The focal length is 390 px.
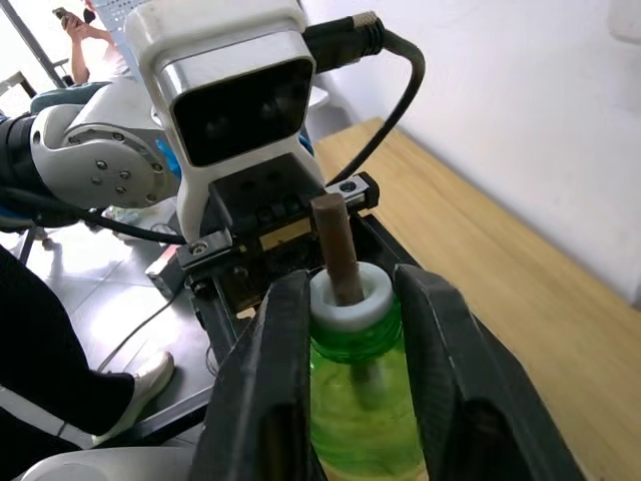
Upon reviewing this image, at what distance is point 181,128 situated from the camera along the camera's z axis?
0.351 feet

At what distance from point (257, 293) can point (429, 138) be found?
0.410 m

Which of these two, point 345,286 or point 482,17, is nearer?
point 345,286

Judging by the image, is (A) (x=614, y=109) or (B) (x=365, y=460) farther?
(A) (x=614, y=109)

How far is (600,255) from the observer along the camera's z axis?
0.936ft

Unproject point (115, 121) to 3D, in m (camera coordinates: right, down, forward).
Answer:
(-0.101, -0.058, 0.191)

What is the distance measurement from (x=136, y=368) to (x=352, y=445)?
135.1 cm

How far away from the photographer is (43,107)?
222 millimetres

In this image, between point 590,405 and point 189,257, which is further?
point 590,405

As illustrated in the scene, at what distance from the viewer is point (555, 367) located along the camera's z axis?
244 mm

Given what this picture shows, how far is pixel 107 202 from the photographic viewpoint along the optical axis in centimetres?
22.0

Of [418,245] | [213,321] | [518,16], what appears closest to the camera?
[213,321]

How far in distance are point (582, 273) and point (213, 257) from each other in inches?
11.23

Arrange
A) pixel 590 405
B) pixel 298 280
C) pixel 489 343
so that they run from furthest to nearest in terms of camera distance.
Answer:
pixel 590 405, pixel 298 280, pixel 489 343

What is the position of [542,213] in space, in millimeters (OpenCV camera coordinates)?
(189, -22, 333)

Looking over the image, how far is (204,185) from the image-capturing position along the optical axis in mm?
146

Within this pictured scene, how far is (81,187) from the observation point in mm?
209

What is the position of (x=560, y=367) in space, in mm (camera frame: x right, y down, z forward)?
(150, 80, 243)

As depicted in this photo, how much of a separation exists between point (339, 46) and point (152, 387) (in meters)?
1.204

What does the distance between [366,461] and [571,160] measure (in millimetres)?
268

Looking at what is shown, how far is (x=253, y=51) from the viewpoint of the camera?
97 millimetres

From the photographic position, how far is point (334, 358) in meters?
0.093

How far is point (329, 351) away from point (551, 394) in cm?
20.6
